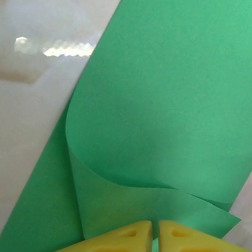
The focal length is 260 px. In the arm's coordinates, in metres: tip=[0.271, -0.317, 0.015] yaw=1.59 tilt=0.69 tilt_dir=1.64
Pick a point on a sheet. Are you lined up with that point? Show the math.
Sheet: at (208, 91)
Spot straight below the gripper: (152, 230)
Gap right in the image ≈ 0.025 m
Gap up in the image ≈ 0.049 m
Image right, in the arm's axes = (cos(yaw), sin(yaw)) = (cos(1.59), sin(1.59)) = (-0.019, 1.000)
Image up, in the arm's axes = (-sin(yaw), cos(yaw)) = (-1.000, -0.019)
Move = gap right · image right + gap up · image up = 0.025 · (-0.019, 1.000) + 0.049 · (-1.000, -0.019) = (-0.049, 0.024) m
New position = tip + move = (0.271, -0.317) + (-0.049, 0.024) = (0.222, -0.293) m
Length of the move = √((-0.049)² + 0.024²) = 0.055 m
Lined up (within 0.02 m)? 0.055 ≥ 0.02, so no
